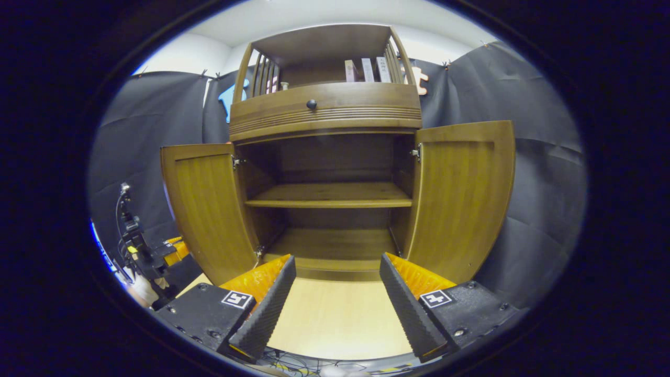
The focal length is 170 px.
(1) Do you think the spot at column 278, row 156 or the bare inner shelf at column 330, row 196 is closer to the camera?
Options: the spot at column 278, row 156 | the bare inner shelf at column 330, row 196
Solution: the bare inner shelf at column 330, row 196
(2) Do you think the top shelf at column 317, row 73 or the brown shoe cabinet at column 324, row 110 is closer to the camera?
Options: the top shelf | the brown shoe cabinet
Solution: the brown shoe cabinet
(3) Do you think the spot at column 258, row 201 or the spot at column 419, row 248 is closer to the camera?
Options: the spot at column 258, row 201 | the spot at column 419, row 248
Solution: the spot at column 419, row 248
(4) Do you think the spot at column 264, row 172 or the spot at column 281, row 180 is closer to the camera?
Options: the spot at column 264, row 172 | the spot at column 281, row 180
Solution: the spot at column 264, row 172
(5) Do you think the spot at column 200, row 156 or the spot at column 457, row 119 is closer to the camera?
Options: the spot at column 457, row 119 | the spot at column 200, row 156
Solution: the spot at column 200, row 156
